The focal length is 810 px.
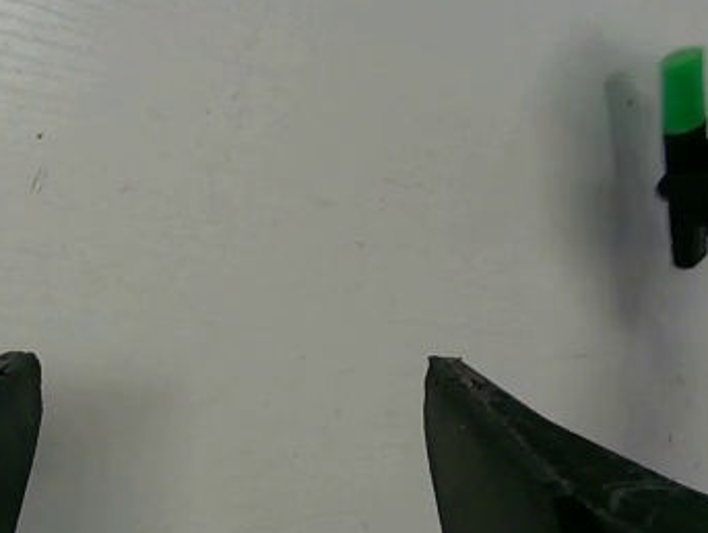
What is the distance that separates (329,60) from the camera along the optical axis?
276 millimetres

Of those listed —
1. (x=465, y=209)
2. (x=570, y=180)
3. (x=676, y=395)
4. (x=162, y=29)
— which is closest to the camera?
(x=162, y=29)

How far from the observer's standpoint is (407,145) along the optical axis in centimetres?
30.9

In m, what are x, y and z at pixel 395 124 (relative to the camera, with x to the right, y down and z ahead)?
(0.015, -0.052, 0.303)

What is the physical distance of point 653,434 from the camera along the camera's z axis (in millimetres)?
494

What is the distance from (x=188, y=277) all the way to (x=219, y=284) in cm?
1.2

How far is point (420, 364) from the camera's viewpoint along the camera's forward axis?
33.3 centimetres

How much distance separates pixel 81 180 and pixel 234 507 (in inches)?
4.91

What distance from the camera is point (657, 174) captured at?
1.479 feet

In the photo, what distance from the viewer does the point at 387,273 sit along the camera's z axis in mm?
312

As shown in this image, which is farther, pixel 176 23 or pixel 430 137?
pixel 430 137

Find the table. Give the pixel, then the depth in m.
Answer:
(131, 91), 0.225 m

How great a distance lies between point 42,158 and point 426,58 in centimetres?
15.7

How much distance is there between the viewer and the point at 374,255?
0.305 m

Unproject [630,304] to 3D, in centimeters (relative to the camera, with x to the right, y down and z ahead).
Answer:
(14.6, 2.1, 45.0)

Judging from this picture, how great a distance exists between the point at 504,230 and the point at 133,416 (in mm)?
188

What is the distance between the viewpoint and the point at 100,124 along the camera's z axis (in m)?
0.220

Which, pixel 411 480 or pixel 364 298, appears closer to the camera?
pixel 364 298
